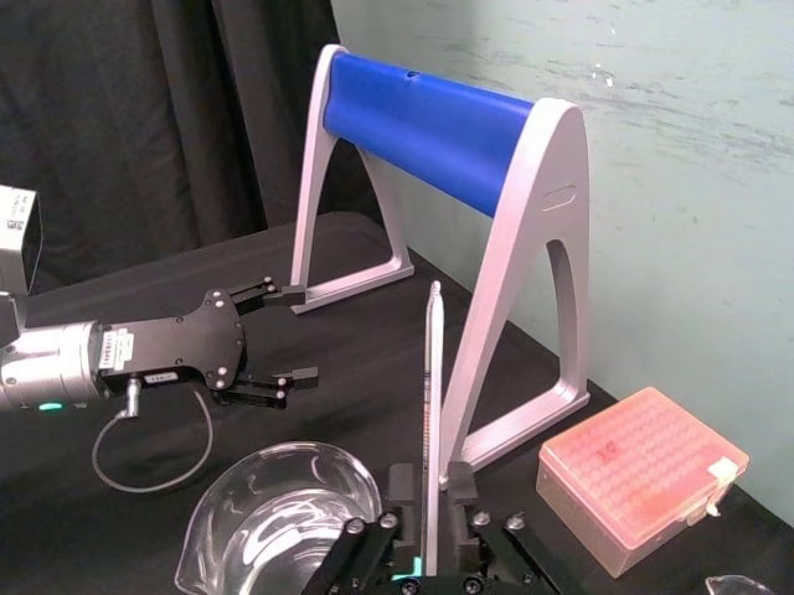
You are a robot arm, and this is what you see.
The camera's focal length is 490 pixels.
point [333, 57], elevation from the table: 10 inches
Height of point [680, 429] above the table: 2 inches
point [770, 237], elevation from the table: 3 inches
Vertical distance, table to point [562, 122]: 10 inches
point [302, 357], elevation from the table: 0 inches
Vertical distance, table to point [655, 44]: 10 inches
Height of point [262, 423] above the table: 0 inches
